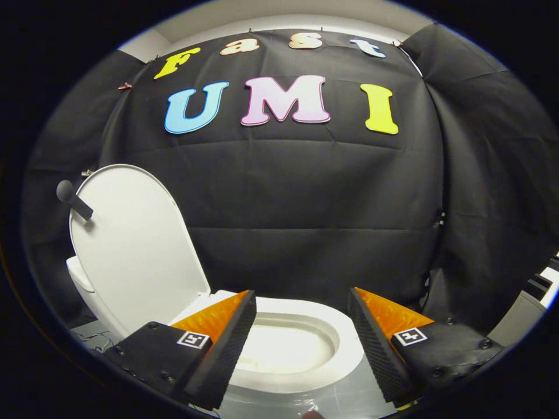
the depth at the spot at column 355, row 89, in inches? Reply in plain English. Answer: The range from the camera to the spot at column 355, row 89 is 26.2 in.
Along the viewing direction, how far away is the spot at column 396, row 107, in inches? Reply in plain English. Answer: Relative to the camera, the spot at column 396, row 107 sits at a depth of 25.9 in.
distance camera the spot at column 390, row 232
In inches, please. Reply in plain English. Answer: The depth of the spot at column 390, row 232 is 27.6 in.
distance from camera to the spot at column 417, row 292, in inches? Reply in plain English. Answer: The picture puts the spot at column 417, row 292 at a depth of 28.3 in.
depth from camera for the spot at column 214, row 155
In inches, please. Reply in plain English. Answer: The estimated depth of the spot at column 214, row 155 from the camera is 28.5 in.
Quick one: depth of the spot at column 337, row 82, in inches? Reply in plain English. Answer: The camera's distance to the spot at column 337, row 82 comes out to 26.3 in.
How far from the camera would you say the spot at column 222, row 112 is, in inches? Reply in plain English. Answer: The distance between the lens and the spot at column 222, row 112 is 28.0 in.
